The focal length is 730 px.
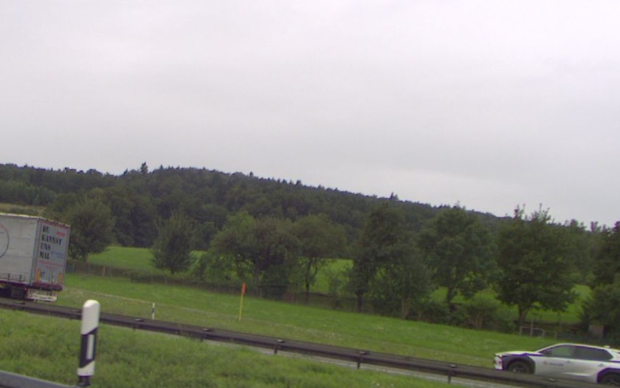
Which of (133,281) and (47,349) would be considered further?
(133,281)

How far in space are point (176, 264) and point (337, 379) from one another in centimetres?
5782

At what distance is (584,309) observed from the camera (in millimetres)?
82142

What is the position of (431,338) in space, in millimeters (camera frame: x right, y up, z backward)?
(8062, -9408, -51056)

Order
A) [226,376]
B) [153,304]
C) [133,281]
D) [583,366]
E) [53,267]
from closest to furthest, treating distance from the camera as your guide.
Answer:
[226,376] → [583,366] → [53,267] → [153,304] → [133,281]

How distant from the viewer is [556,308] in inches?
3084

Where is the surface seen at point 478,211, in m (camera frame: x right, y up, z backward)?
(15.67, -1.87, -74.85)

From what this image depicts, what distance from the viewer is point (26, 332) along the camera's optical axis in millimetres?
11285

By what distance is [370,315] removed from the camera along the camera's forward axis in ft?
196

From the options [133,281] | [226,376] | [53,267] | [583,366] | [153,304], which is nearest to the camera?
[226,376]

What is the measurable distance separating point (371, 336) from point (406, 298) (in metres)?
18.8

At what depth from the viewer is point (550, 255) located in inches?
2991

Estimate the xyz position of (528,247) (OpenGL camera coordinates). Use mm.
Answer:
(20821, -5385, -76892)

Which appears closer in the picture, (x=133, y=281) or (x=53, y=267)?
(x=53, y=267)

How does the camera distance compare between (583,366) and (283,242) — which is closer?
(583,366)

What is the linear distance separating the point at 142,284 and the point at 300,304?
46.2 feet

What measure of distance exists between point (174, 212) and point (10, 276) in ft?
131

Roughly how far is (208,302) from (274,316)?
228 inches

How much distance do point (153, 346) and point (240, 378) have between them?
1818 millimetres

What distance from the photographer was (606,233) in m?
80.1

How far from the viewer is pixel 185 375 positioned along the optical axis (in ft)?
32.6

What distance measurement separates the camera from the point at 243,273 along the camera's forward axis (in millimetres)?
70182

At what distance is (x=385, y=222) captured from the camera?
227 feet
